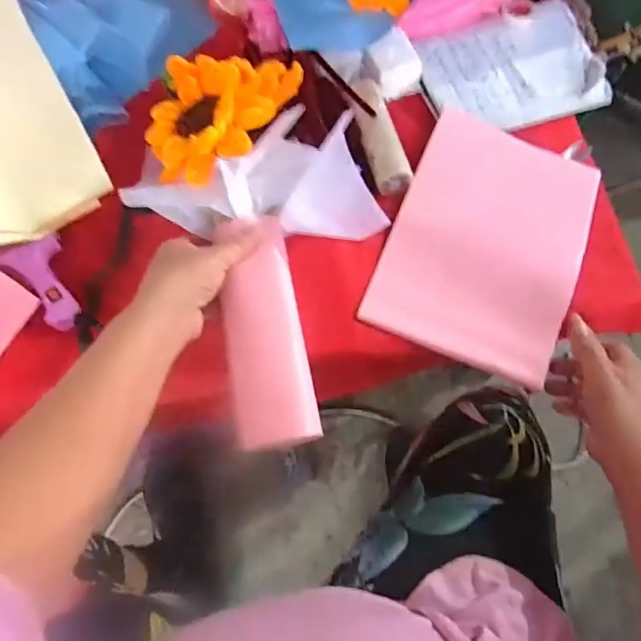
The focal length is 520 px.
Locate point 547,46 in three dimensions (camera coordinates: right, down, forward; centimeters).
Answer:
(24.8, -29.9, 57.0)

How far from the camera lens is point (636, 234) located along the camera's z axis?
1171 millimetres

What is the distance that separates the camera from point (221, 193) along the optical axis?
0.421 meters

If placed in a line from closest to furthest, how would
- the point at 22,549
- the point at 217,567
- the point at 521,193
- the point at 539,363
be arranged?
the point at 22,549 < the point at 539,363 < the point at 521,193 < the point at 217,567

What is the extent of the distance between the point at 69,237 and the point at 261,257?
8.24 inches

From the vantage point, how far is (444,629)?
13.63 inches

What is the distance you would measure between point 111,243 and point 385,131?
28.8cm

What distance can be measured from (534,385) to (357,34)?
1.344ft

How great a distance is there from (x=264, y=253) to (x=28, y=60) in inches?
11.48

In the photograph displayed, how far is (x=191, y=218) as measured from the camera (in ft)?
1.503

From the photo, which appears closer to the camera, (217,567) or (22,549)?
(22,549)

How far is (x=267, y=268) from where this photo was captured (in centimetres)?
42.1

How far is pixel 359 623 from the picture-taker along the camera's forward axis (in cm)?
34.5

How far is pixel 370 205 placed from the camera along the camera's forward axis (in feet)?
1.349

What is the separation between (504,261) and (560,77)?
0.225 meters

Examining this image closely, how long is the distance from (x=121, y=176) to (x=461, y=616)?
1.701 ft

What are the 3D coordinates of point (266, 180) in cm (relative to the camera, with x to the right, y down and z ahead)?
(-4.5, -11.7, 44.1)

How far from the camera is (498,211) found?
524 millimetres

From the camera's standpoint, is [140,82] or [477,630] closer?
[477,630]

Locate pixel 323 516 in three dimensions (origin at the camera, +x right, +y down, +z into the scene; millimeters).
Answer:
(5, 335, 873)

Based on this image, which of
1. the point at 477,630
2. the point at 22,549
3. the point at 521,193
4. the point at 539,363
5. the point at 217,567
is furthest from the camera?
the point at 217,567

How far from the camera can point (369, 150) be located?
1.714 feet

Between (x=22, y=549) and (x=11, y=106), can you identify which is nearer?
(x=22, y=549)
